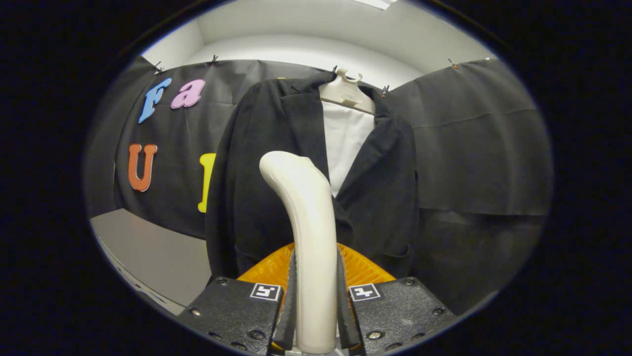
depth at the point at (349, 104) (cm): 28.3
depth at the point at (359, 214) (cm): 24.6
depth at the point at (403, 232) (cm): 26.6
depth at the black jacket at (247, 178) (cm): 20.7
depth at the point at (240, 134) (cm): 22.6
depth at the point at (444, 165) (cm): 45.2
